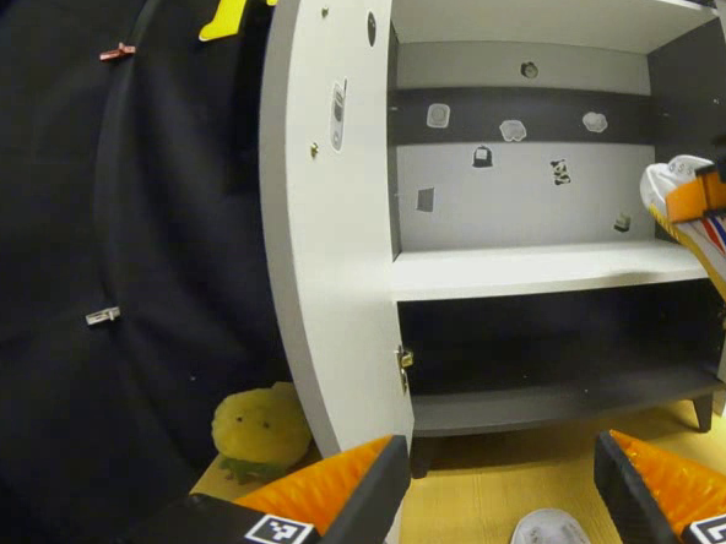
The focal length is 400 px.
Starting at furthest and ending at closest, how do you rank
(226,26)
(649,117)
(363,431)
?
(226,26), (649,117), (363,431)

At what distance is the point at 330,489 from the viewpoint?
11.2 centimetres

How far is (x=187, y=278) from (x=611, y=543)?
0.990m

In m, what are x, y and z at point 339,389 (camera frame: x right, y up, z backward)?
(-0.017, -0.075, -0.216)

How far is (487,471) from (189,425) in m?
0.833

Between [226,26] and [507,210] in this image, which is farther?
[226,26]

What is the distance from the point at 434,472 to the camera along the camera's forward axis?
49.6 centimetres

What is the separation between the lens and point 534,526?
340mm

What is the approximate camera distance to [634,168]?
1.895 feet

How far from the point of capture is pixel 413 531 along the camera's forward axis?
387mm

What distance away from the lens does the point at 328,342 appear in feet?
0.698

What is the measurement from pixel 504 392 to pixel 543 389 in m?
0.055

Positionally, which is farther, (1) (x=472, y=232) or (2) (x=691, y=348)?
(1) (x=472, y=232)

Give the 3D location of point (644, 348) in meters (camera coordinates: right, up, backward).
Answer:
(0.445, -0.153, -0.506)

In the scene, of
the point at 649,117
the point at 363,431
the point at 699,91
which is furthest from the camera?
the point at 649,117

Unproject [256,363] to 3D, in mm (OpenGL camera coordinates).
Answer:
(-279, -252, -941)

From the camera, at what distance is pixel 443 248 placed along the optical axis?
27.61 inches

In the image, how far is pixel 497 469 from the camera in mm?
473

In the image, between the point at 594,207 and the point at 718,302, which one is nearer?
the point at 718,302

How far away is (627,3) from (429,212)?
1.754 ft

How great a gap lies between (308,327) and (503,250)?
506mm

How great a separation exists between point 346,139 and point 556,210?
0.521 metres

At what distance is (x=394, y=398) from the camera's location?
14.46 inches
